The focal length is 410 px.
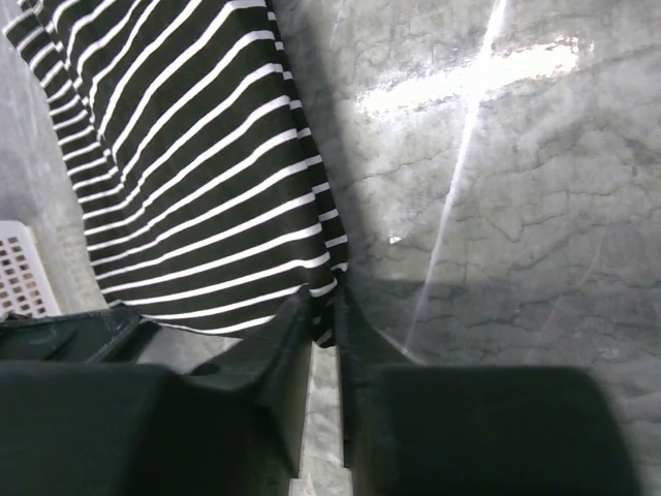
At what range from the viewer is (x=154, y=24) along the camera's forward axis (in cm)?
14.8

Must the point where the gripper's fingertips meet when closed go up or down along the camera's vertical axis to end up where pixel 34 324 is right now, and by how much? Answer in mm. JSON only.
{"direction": "down", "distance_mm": 30}

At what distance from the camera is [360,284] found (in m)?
0.144

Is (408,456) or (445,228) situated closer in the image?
(408,456)

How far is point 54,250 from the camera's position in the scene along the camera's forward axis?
423 mm

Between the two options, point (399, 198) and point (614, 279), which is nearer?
point (614, 279)

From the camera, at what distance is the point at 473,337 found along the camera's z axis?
0.120 metres

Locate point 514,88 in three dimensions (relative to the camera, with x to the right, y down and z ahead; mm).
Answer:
(40, -36, 93)

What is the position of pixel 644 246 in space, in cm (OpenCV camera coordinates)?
(6.5, 0.0, 8.5)

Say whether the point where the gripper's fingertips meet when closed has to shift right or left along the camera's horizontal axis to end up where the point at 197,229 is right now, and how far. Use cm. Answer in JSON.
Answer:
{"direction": "left", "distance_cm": 5.4}

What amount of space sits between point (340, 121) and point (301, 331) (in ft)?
0.215

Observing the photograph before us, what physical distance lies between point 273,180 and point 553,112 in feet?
0.269

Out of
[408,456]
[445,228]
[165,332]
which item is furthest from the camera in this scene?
[165,332]

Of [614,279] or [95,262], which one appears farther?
[95,262]

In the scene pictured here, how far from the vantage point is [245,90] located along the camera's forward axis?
5.07 inches

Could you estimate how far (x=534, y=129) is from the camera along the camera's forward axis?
0.303ft

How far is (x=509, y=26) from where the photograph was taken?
89 mm

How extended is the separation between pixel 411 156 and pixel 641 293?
64 millimetres

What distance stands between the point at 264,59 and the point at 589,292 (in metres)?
0.110

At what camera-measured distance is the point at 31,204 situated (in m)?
0.427

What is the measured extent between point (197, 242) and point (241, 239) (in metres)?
0.030

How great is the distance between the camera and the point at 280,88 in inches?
4.93

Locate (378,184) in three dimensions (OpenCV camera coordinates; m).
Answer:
(0.012, -0.019, 0.126)

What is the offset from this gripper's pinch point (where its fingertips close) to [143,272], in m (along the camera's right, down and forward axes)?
(-0.102, -0.004, 0.072)

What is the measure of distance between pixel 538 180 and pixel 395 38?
53 millimetres

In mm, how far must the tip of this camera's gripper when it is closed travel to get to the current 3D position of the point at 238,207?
46

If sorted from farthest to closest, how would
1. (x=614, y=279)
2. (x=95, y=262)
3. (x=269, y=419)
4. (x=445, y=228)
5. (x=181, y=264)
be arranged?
(x=95, y=262), (x=181, y=264), (x=445, y=228), (x=614, y=279), (x=269, y=419)
